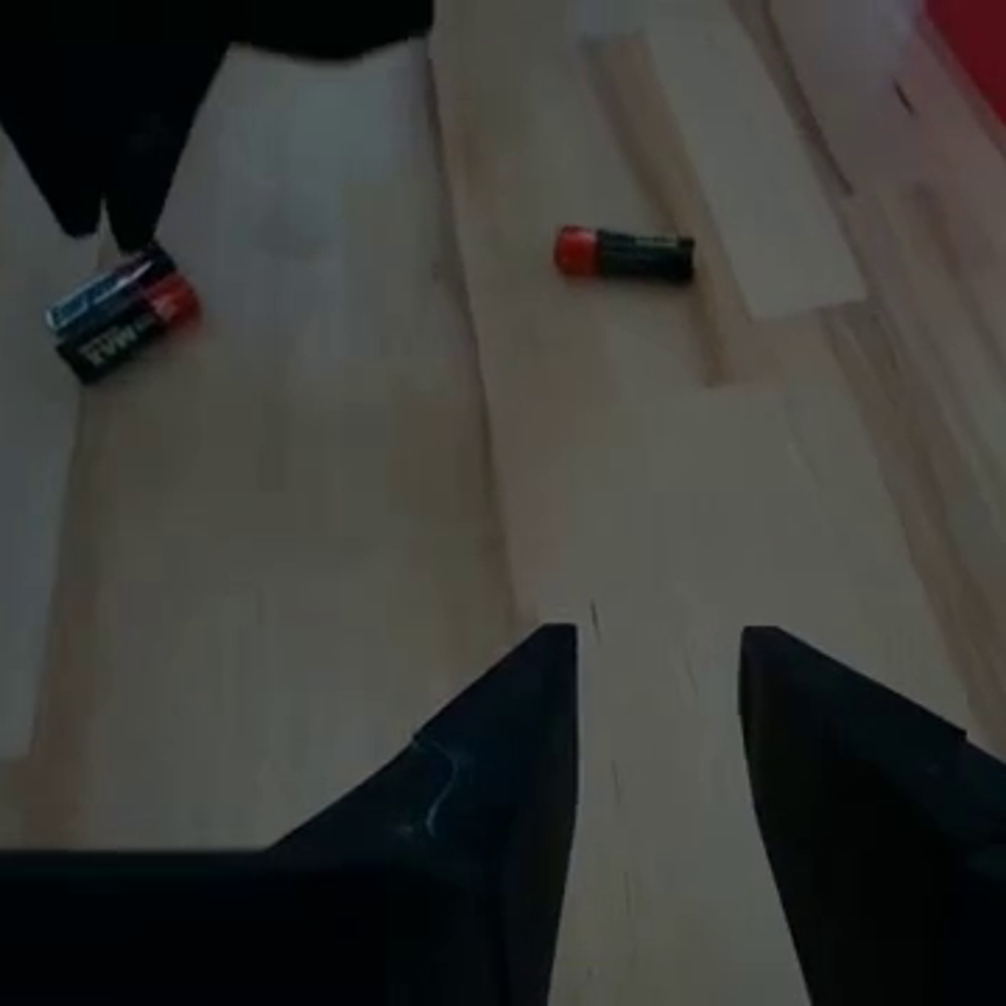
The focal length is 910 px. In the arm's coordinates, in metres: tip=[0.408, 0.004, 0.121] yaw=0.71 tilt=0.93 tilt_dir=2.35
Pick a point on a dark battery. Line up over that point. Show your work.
Dark battery: at (146, 311)
Going straight down, the gripper lands at: (671, 868)
Error right in the image ~ -0.170 m
Error up in the image ~ 0.182 m
Image right, in the arm's axes = (cos(yaw), sin(yaw)) = (cos(0.71), sin(0.71)) = (0.758, 0.652)
Image up, in the arm's axes = (-sin(yaw), cos(yaw)) = (-0.652, 0.758)
Move = error right * image right + error up * image up = -0.170 * (0.758, 0.652) + 0.182 * (-0.652, 0.758) = (-0.248, 0.027) m
New position = tip + move = (0.408, 0.004) + (-0.248, 0.027) = (0.160, 0.031) m
Distance to move = sqrt((-0.248)**2 + 0.027**2) = 0.249 m
Lined up before moving (within 0.02 m)? 0.249 >= 0.02, so no
